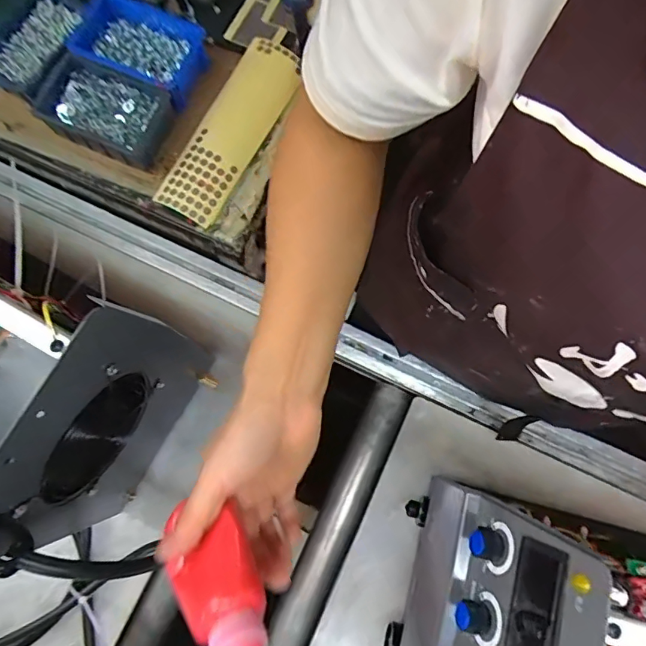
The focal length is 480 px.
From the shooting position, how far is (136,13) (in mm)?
613

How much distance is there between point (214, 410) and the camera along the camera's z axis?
1.889ft

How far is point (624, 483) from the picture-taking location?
1.851 feet

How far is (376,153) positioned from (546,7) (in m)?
0.197

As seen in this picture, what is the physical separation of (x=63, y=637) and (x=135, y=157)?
21.63 inches

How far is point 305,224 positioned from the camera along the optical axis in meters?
0.327

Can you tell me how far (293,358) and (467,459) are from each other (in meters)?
0.341

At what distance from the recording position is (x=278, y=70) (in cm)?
64.1

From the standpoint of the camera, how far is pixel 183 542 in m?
0.292

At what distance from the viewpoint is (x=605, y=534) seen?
0.511 m

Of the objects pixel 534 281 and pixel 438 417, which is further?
pixel 438 417

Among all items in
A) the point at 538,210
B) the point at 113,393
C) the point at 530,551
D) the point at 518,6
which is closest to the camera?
the point at 518,6

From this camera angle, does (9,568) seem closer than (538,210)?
No

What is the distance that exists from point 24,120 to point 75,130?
9.9cm

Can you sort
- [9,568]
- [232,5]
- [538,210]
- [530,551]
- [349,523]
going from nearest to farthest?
1. [538,210]
2. [9,568]
3. [530,551]
4. [349,523]
5. [232,5]

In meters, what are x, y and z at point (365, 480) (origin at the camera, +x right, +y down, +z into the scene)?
(0.050, 0.188, 0.571)

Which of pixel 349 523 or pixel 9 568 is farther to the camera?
pixel 349 523

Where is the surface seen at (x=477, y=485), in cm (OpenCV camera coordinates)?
(18.0, 18.9, 55.5)

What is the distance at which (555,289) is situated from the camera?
22.0cm

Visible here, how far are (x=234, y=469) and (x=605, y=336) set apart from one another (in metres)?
0.218

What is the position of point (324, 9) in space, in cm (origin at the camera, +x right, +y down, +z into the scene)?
(0.1, -17.6, 26.8)

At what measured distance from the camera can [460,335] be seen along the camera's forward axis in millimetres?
412

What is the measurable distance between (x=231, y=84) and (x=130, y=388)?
43.7 cm
